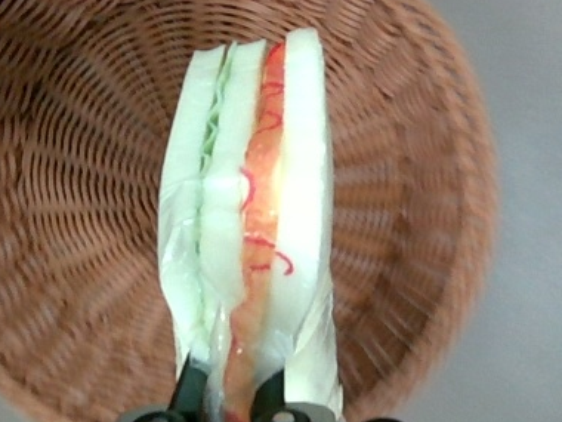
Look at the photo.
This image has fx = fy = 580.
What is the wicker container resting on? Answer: The wicker basket is on a plain grey surface.
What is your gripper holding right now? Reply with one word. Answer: Sandwich
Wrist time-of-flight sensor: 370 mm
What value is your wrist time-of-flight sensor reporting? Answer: 370 mm
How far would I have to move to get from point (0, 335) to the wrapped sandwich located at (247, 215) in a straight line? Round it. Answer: 23 cm
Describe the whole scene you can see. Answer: A sandwich in clear wrapping, with white layers and green and orange-red fillings, is held between two dark gripper fingers. Behind it is a round brown wicker basket on a plain grey surface.
